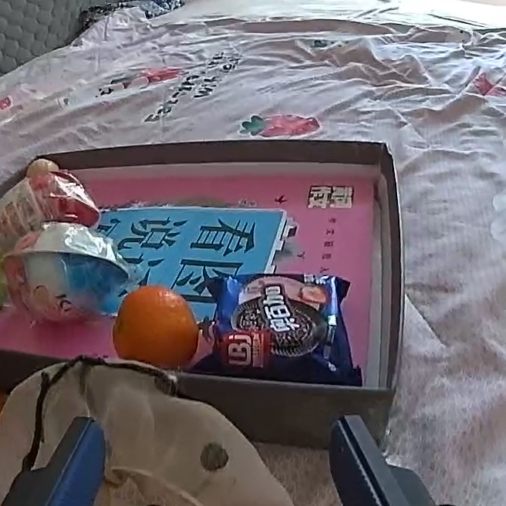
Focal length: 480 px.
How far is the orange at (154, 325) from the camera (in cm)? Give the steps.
Real span ≈ 3.6 cm
Opposite edges: (116, 316), (198, 336)
Apparent span = √((198 - 116)² + (336 - 316)²) = 84 px
Depth = focal length · real span / apparent span = 480 · 3.6 / 84 = 20.6 cm
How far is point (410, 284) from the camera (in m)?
0.244
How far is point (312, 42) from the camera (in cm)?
63.7
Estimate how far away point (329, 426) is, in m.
0.169
